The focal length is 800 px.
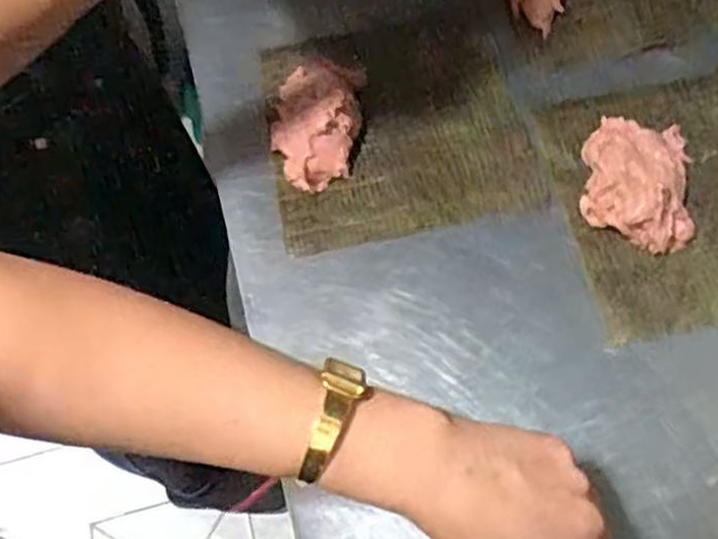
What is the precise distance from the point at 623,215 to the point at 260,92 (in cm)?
28.9

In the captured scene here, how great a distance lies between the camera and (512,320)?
0.506m

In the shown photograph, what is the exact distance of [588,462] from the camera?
460mm

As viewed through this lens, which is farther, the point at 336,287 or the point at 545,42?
the point at 545,42

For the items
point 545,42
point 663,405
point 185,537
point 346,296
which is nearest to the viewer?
point 663,405

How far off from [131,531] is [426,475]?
1062 mm

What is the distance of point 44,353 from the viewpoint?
293 mm

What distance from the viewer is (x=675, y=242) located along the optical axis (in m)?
0.524

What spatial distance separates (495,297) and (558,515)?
0.598 ft

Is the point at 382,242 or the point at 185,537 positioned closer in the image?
the point at 382,242

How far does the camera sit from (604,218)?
0.528 m

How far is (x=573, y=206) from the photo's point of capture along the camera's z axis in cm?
54.4

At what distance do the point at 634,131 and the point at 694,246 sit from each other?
0.090m

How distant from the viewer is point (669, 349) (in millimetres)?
495

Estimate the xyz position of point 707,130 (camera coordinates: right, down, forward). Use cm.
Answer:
(25.3, -10.1, 58.0)

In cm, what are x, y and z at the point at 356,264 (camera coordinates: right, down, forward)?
(-0.1, -0.3, 53.9)

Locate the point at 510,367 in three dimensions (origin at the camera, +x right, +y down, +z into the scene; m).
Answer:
(0.093, 0.060, 0.493)

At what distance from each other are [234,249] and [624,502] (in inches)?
11.70

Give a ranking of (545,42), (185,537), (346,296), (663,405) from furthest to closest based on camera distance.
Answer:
1. (185,537)
2. (545,42)
3. (346,296)
4. (663,405)

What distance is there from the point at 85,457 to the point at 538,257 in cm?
97.1

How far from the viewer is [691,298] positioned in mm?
512

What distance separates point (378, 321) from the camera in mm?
518
